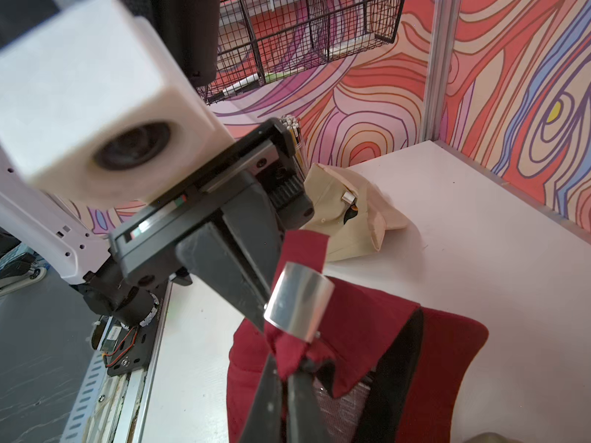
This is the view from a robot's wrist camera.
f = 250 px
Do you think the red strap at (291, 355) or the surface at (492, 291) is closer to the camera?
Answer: red strap at (291, 355)
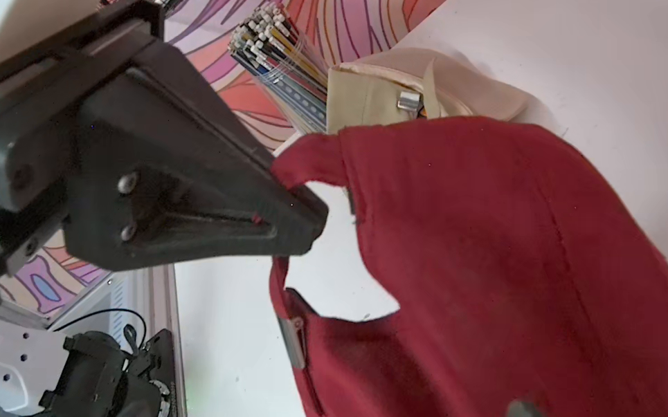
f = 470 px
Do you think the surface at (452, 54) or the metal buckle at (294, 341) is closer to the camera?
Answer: metal buckle at (294, 341)
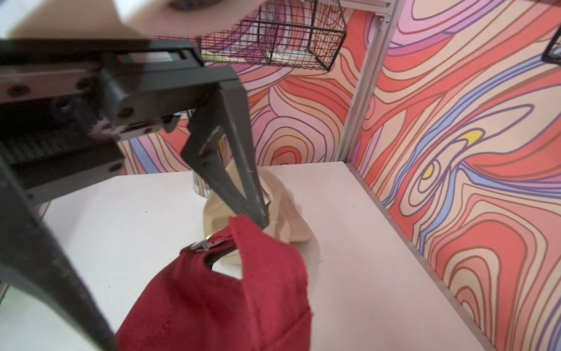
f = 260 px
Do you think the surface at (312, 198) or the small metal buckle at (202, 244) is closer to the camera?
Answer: small metal buckle at (202, 244)
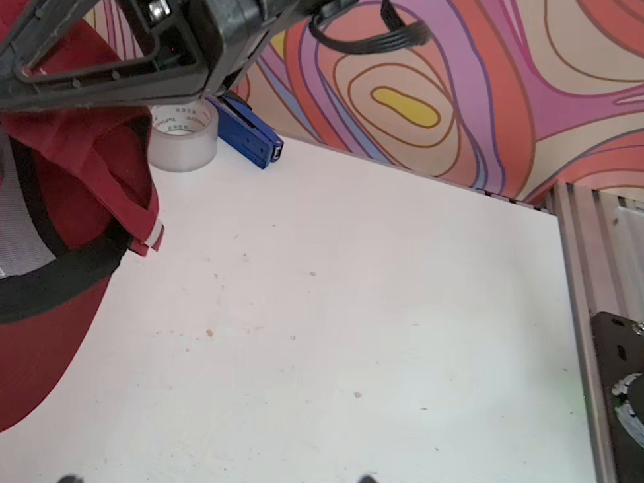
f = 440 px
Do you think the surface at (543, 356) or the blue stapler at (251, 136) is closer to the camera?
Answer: surface at (543, 356)
